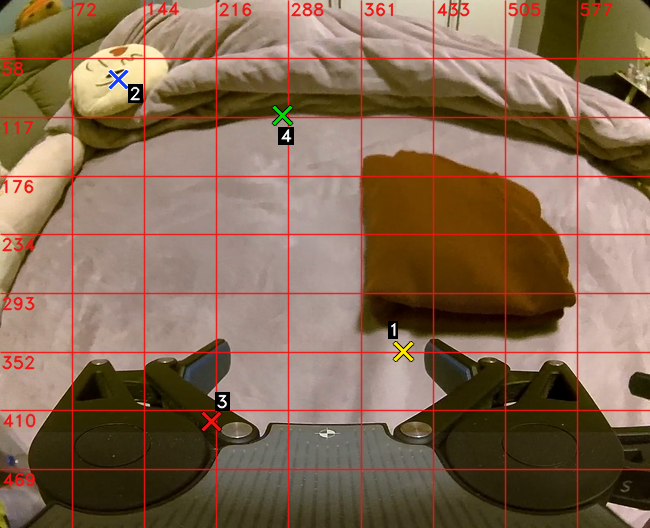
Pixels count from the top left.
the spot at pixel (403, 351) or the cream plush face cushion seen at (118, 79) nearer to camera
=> spot at pixel (403, 351)
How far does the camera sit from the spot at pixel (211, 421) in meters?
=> 0.064
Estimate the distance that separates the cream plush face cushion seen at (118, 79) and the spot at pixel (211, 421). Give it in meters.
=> 0.737
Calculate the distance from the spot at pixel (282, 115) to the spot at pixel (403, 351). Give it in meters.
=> 0.523
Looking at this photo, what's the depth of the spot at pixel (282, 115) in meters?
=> 0.567
